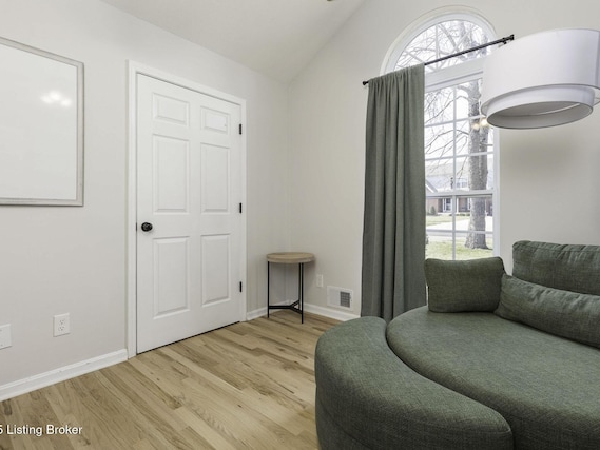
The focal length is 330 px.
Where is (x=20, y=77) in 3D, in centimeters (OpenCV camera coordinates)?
(-161, -85, 191)

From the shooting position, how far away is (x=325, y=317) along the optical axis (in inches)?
130

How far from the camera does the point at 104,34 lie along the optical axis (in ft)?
7.40

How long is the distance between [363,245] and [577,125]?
1.66 metres

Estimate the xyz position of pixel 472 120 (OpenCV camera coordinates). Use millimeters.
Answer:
(1350, -814, 2563)

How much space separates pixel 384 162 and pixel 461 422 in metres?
2.14

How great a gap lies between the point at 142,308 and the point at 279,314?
1385mm

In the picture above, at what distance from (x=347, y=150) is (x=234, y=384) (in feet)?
7.26

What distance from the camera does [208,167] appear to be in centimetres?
289

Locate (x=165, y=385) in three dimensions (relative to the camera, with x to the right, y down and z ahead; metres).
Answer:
(-0.82, 0.97, 2.00)

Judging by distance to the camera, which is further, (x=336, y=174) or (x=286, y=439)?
(x=336, y=174)

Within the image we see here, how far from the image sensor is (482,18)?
8.02 ft

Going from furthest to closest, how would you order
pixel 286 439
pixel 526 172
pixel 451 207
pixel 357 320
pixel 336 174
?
pixel 336 174, pixel 451 207, pixel 526 172, pixel 357 320, pixel 286 439

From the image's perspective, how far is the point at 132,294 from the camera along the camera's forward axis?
2.42m

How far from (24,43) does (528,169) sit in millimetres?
3237

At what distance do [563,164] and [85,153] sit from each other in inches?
122

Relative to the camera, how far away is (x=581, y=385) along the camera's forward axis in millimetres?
1115

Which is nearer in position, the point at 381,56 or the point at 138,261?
the point at 138,261

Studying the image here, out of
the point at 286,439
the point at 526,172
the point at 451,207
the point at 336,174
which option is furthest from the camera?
the point at 336,174

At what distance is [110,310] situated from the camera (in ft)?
7.60

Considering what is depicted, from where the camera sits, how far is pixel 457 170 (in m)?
2.66

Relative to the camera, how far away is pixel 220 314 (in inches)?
119

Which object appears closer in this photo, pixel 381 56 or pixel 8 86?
pixel 8 86
